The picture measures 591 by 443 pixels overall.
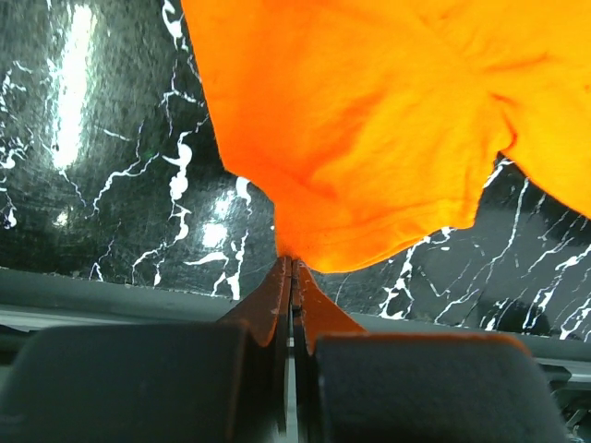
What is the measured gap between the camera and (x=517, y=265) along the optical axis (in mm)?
281

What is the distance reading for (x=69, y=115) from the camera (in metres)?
0.155

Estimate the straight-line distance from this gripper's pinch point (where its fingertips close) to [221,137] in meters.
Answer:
0.075

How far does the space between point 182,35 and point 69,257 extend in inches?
4.78

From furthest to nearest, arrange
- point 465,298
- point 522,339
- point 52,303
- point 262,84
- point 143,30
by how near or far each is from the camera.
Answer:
1. point 522,339
2. point 465,298
3. point 52,303
4. point 262,84
5. point 143,30

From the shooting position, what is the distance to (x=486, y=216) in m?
0.249

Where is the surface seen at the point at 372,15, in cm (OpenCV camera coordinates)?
(3.6, -9.9, 16.9)

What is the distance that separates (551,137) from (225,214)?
0.214 metres

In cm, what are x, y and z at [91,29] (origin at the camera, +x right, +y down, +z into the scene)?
(-8.3, -7.9, 14.4)

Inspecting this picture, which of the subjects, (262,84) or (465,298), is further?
(465,298)

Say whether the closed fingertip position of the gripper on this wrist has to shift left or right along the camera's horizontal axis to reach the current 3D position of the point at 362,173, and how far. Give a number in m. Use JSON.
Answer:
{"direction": "right", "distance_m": 0.039}

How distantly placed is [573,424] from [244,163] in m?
0.484

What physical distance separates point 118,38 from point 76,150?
0.053 meters

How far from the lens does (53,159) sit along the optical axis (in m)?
0.160

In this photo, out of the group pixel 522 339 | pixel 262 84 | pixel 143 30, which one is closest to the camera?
pixel 143 30

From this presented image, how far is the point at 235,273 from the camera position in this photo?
213mm

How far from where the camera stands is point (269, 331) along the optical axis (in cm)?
7.8

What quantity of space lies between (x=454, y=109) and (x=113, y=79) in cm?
17.6

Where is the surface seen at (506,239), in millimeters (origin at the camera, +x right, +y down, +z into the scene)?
(155, 11, 264)

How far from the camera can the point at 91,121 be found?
0.158 metres

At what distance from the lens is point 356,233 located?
214mm

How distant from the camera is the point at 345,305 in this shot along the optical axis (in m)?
0.248

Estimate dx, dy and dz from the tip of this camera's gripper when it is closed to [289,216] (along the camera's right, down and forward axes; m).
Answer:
(-0.002, -0.024, 0.050)

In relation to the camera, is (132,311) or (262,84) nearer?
(262,84)

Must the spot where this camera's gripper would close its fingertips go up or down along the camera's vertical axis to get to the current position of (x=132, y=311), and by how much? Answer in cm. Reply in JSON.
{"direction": "down", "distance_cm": 3.1}

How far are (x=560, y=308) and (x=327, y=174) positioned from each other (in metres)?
0.280

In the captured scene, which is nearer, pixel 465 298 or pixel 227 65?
pixel 227 65
